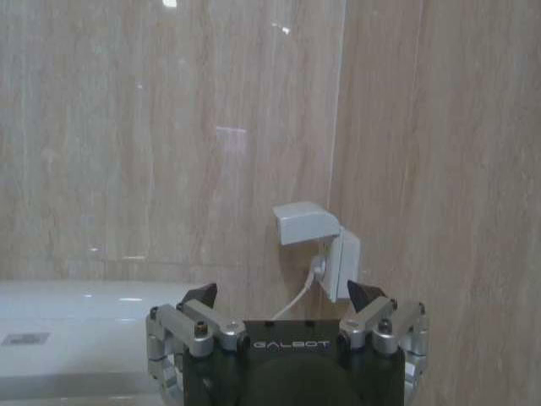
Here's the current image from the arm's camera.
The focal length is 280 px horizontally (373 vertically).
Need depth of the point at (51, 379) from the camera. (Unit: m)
Approximately 0.273 m.

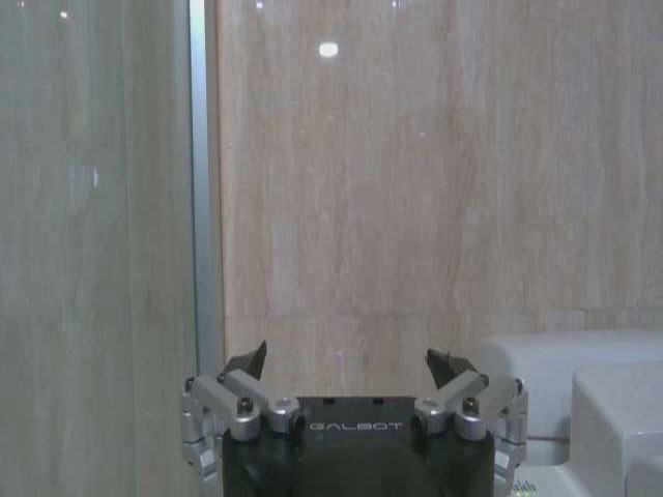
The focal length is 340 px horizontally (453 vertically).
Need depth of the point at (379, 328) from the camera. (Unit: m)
Approximately 0.519 m.

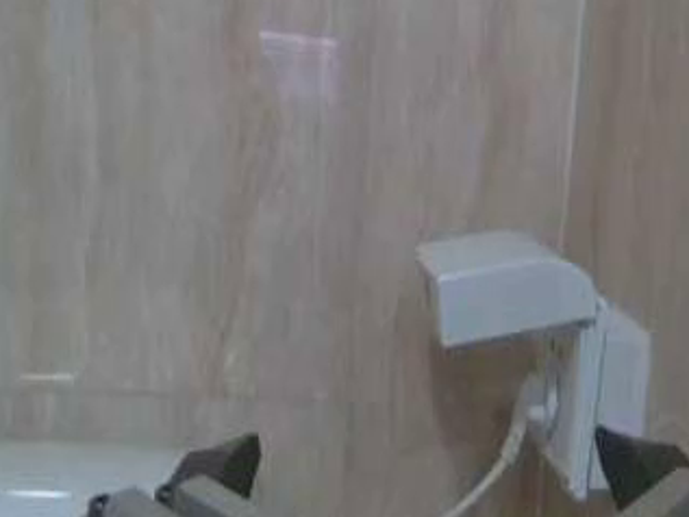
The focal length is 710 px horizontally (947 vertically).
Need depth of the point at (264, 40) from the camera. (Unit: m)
Approximately 0.540 m.

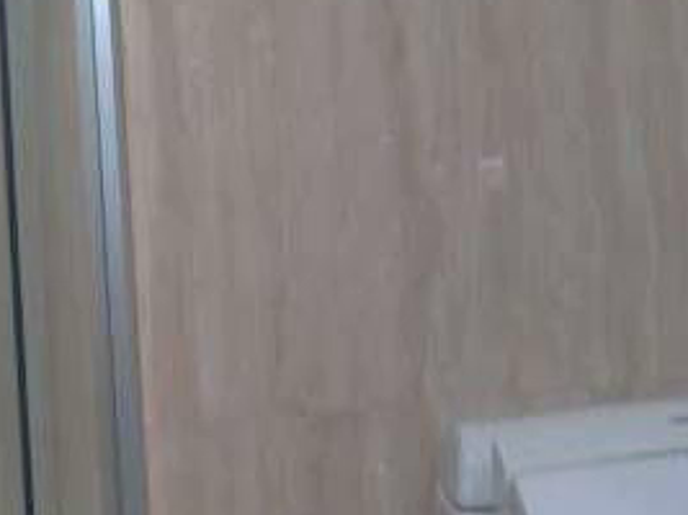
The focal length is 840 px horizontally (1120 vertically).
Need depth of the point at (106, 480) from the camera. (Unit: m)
Approximately 0.973 m.

